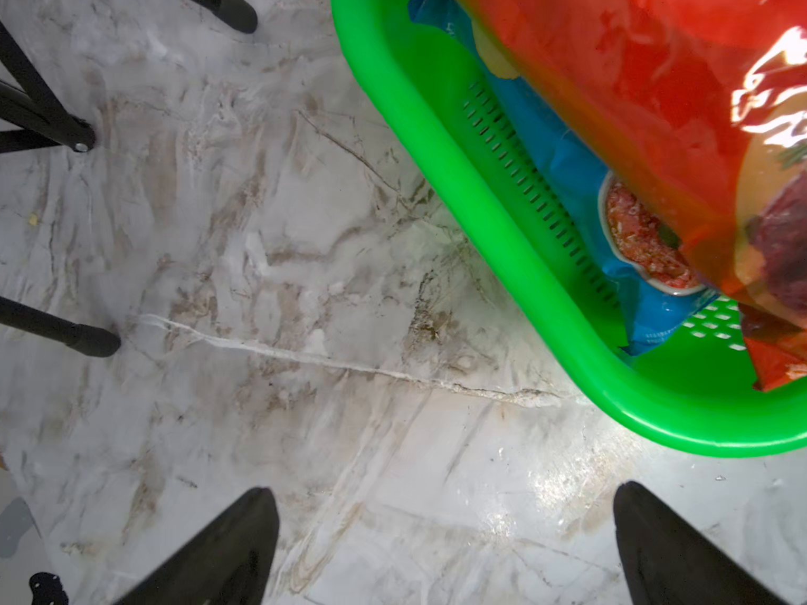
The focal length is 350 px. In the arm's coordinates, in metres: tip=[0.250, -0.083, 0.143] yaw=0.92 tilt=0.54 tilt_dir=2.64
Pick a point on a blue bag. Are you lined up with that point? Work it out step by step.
Blue bag: pixel (562, 163)
Spot straight below the gripper: (464, 397)
Gap right in the picture ~ 0.050 m
Gap up in the picture ~ 0.113 m
Picture right, in the arm's axes = (cos(yaw), sin(yaw)) = (cos(0.92), sin(0.92)) = (0.606, 0.796)
Picture up, in the arm's axes = (-sin(yaw), cos(yaw)) = (-0.796, 0.606)
Move = gap right * picture right + gap up * picture up = 0.050 * (0.606, 0.796) + 0.113 * (-0.796, 0.606) = (-0.060, 0.108) m
New position = tip + move = (0.250, -0.083) + (-0.060, 0.108) = (0.190, 0.025) m
Length of the move = sqrt((-0.060)**2 + 0.108**2) = 0.124 m
Lined up (within 0.02 m)? 0.124 >= 0.02, so no
